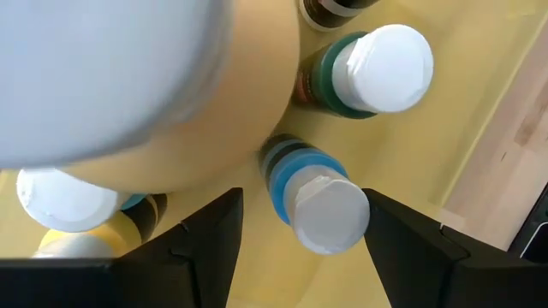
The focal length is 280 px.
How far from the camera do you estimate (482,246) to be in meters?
0.062

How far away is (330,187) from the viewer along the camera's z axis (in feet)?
0.284

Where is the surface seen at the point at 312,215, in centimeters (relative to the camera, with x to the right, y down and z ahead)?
(1.1, 1.8, 8.7)

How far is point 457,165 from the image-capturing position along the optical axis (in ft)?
0.697

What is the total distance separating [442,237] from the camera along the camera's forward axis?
0.217 ft

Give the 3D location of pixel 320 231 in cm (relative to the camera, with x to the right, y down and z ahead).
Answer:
(1.4, 2.4, 8.8)

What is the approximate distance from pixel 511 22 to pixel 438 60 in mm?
61

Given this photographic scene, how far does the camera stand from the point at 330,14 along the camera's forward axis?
0.475 feet

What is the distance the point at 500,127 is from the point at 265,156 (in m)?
0.190

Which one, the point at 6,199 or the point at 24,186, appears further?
the point at 6,199

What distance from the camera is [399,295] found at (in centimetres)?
7.6

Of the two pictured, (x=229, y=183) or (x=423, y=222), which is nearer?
(x=423, y=222)

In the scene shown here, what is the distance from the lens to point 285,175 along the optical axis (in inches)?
4.26

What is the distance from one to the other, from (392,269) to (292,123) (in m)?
0.123

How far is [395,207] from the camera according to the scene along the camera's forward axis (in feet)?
0.280

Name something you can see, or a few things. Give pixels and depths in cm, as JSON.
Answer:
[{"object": "white cap", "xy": [321, 213], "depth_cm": 8.7}]

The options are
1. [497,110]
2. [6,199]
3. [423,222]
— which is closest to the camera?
[423,222]

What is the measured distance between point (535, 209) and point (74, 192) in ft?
1.040
